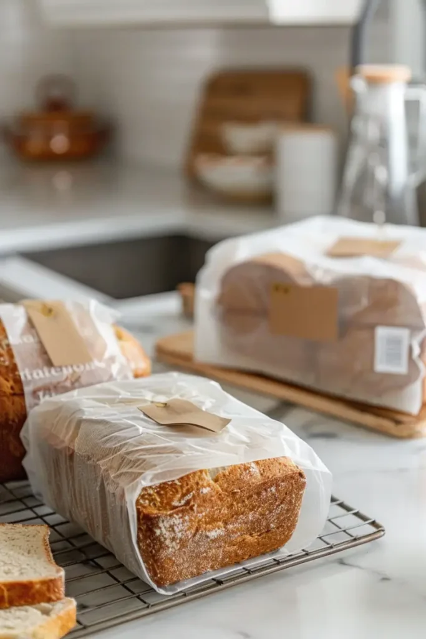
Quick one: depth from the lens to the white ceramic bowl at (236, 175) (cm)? 228.5 cm
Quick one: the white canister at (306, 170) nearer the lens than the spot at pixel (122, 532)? no
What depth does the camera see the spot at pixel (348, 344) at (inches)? 54.6 in
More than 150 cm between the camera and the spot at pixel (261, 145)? yes
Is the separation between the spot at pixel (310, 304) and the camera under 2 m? yes
